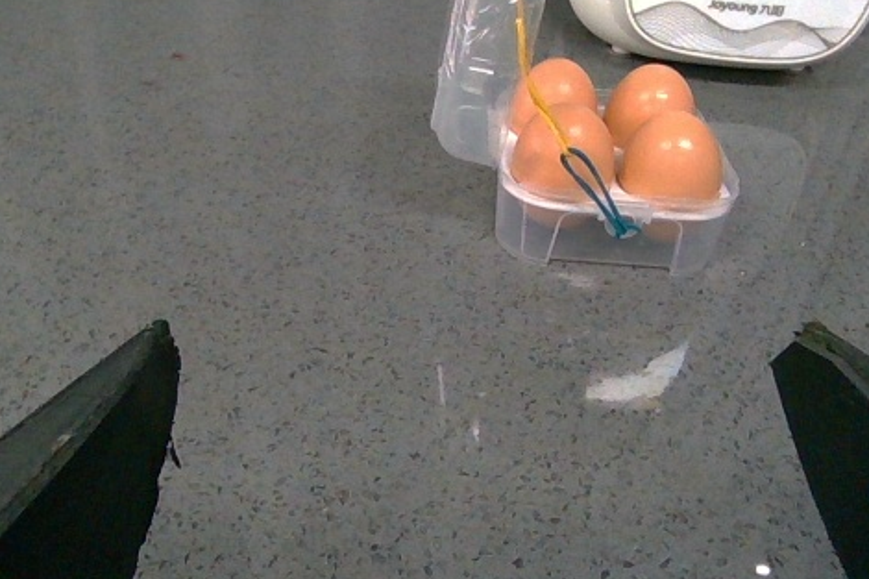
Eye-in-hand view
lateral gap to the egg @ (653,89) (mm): right: 101
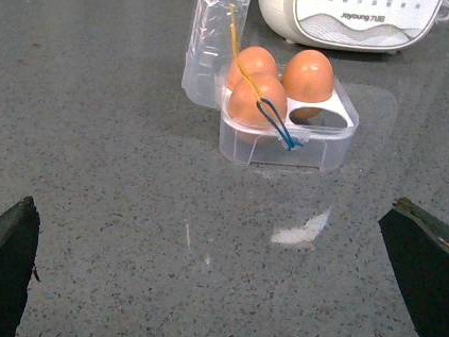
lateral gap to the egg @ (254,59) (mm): right: 55
